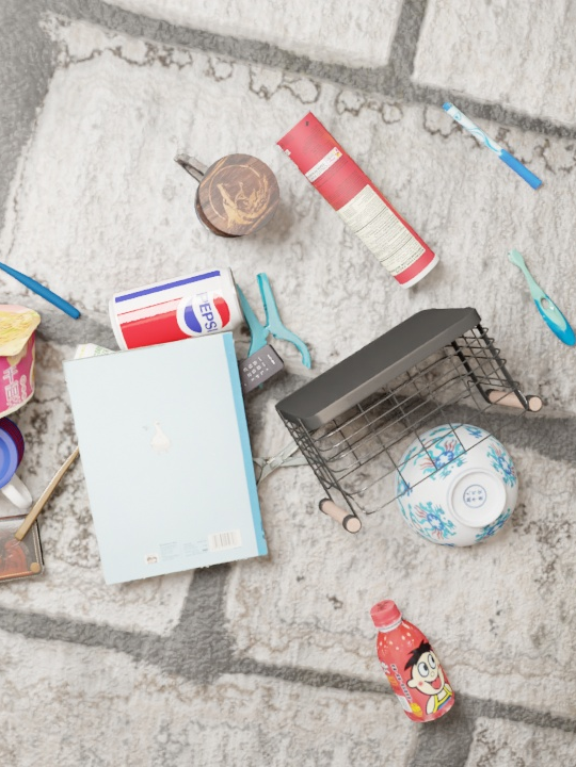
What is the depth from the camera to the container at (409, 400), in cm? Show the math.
Edge pixels: (312, 471), (497, 347)
Physical size across the line of sight: about 23.4 cm
Apparent size = sqrt((497 - 312)^2 + (471 - 347)^2) = 223 px
Focal length: about 980 px
Distance from the camera = focal length * physical size / apparent size = 980 * 23.4 / 223 = 102.8 cm
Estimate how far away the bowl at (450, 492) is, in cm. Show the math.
Edge pixels: (458, 423), (458, 547)
Physical size across the line of sight: about 13.9 cm
Apparent size = 547 - 423 = 124 px
Distance from the camera = focal length * physical size / apparent size = 980 * 13.9 / 124 = 109.9 cm
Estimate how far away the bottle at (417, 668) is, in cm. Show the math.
Edge pixels: (379, 601), (437, 718)
Physical size across the line of sight: about 15.0 cm
Apparent size = sqrt((437 - 379)^2 + (718 - 601)^2) = 131 px
Distance from the camera = focal length * physical size / apparent size = 980 * 15.0 / 131 = 112.2 cm
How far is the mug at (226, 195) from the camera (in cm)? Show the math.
Edge pixels: (176, 155), (272, 216)
Physical size across the line of sight: about 11.8 cm
Apparent size = sqrt((272 - 176)^2 + (216 - 155)^2) = 114 px
Distance from the camera = focal length * physical size / apparent size = 980 * 11.8 / 114 = 101.4 cm
